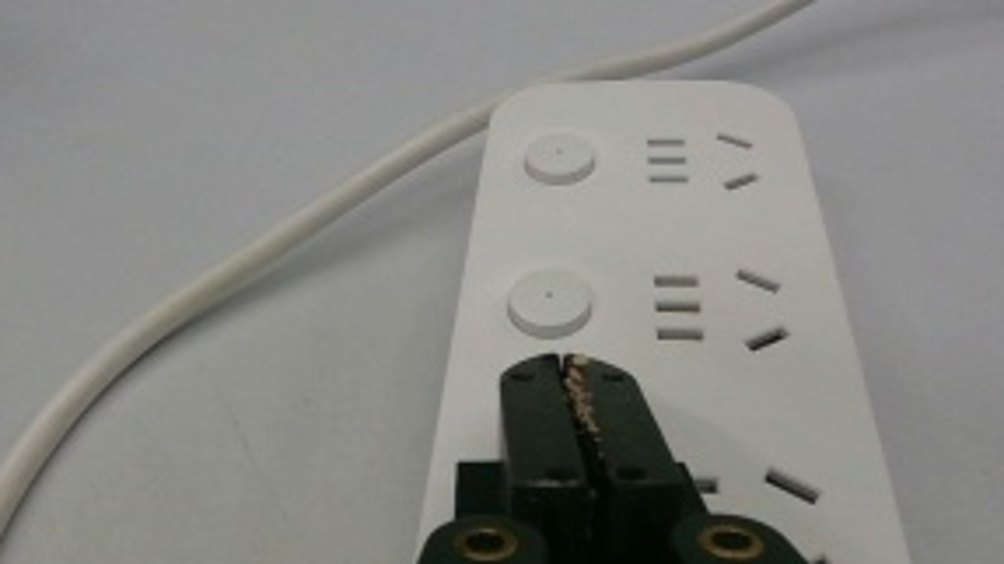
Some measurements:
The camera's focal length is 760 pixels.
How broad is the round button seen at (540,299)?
I'd say 0.5 inches.
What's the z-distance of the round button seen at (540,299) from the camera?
The round button seen at (540,299) sits about 5.2 inches away.
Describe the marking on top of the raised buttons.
Each one has a tiny dark dot on its top.
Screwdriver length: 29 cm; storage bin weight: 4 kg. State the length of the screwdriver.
The screwdriver is 29 cm long.
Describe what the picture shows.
A black gripper is held over a white power strip with sockets and buttons, with a pale cable lying on a light grey surface.
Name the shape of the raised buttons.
Round, like short discs
